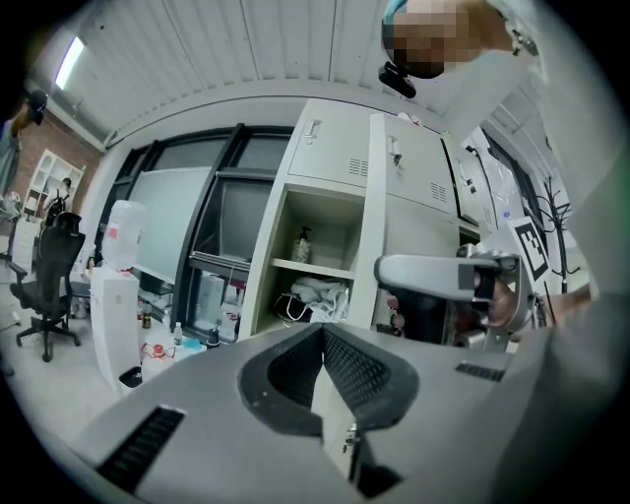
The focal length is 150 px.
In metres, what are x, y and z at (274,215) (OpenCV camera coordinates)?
(-0.110, -0.093, 0.371)

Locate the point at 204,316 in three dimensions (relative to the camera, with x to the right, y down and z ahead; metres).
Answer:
(-1.100, 0.645, 1.185)

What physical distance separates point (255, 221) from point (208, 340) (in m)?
1.008

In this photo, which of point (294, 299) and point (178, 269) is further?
point (178, 269)

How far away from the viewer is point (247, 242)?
128.7 centimetres

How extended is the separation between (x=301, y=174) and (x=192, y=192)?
149.4 centimetres

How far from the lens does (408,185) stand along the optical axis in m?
0.397

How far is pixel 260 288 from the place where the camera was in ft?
1.154

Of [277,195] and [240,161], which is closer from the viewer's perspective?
[277,195]

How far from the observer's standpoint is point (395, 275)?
0.105 meters

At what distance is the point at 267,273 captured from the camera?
383 mm

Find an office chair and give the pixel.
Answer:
[49,286]

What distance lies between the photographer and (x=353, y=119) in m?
0.443

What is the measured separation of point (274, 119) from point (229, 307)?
1911 millimetres

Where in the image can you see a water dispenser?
[116, 265]

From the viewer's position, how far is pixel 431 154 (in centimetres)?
43.0

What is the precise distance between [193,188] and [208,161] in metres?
0.377

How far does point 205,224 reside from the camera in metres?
1.115

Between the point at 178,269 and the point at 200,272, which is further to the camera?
the point at 200,272
